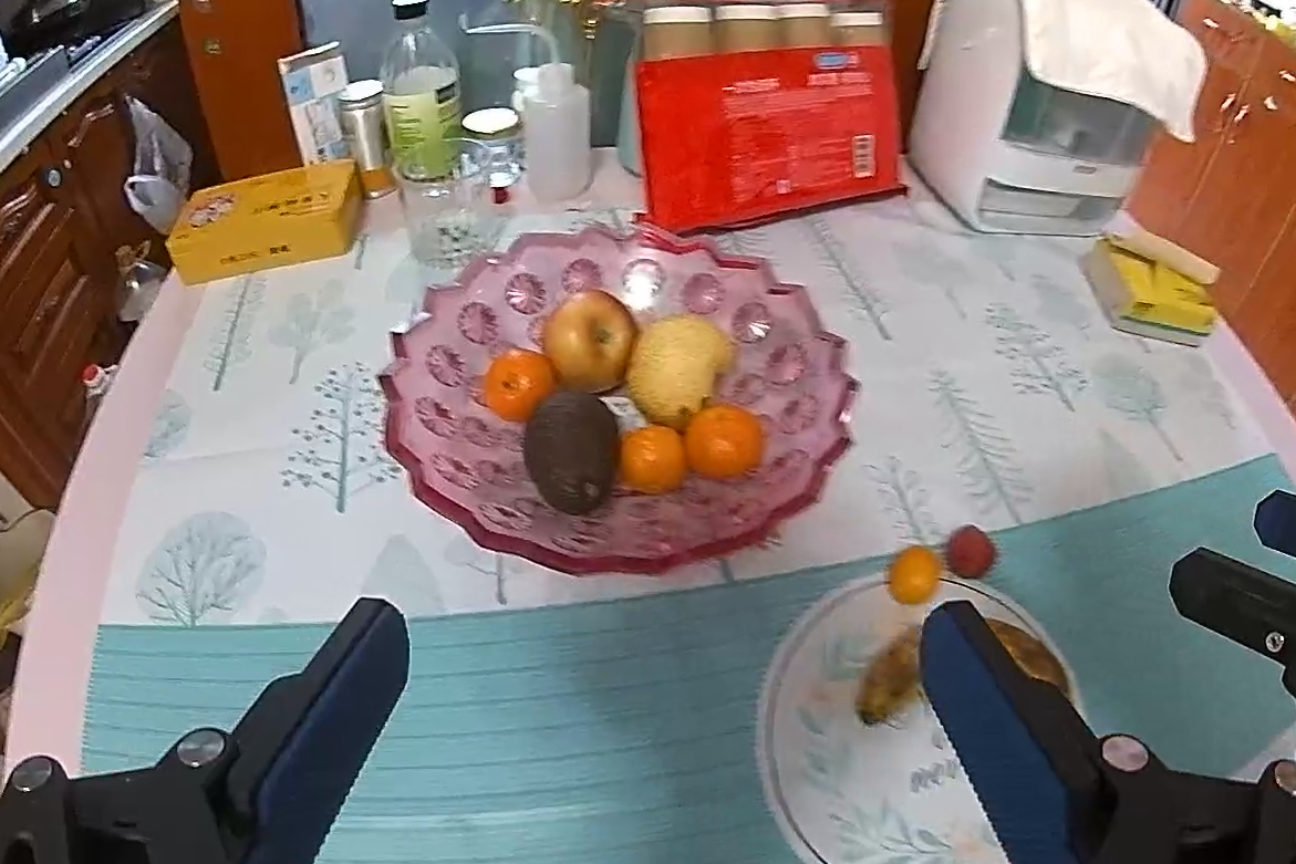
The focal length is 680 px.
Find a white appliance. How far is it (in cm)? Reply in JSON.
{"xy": [1056, 74], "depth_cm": 46.4}
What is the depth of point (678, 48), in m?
0.493
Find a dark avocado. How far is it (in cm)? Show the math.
Position in the image: (570, 434)
Edges: (523, 447), (617, 456)
Apparent size = sqrt((617 - 523)^2 + (456 - 447)^2) = 94 px
Real size: about 5.2 cm
Depth = focal length * real size / apparent size = 680 * 5.2 / 94 = 37.6 cm
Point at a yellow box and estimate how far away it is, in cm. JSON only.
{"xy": [281, 219], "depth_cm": 51.8}
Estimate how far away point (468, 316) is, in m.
0.439
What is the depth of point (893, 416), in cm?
47.0
